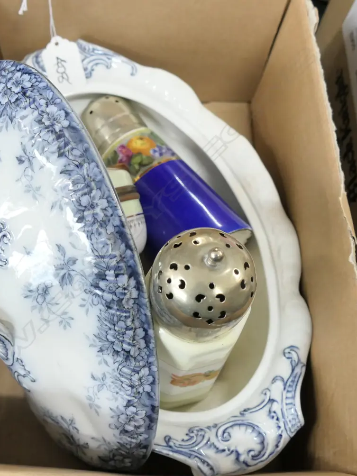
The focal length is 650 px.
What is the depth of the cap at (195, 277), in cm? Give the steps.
Edge pixels: (201, 227), (201, 341)
True size ~ 5.8 cm
Size in pixels = 341 - 227 = 114 px
Distance from the camera = focal length * true size / size in pixels = 650 * 5.8 / 114 = 33.1 cm
